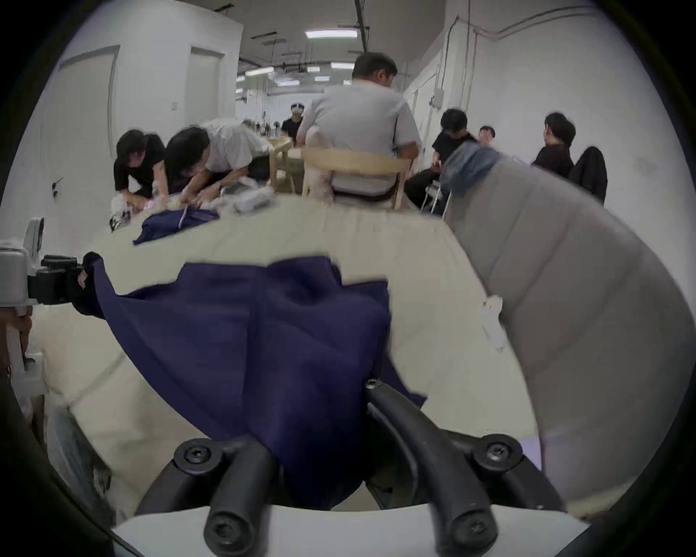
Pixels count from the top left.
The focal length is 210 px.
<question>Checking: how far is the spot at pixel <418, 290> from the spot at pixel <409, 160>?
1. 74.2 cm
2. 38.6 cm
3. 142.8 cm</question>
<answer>1. 74.2 cm</answer>
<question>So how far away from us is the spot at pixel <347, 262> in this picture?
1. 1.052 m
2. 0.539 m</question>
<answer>2. 0.539 m</answer>
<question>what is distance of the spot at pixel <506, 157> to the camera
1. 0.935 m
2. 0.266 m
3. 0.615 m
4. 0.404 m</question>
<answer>4. 0.404 m</answer>
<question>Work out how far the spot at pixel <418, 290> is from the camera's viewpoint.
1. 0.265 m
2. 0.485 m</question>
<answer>2. 0.485 m</answer>
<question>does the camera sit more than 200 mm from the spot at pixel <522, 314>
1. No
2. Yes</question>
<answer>2. Yes</answer>
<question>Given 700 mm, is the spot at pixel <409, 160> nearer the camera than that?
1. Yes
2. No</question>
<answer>2. No</answer>
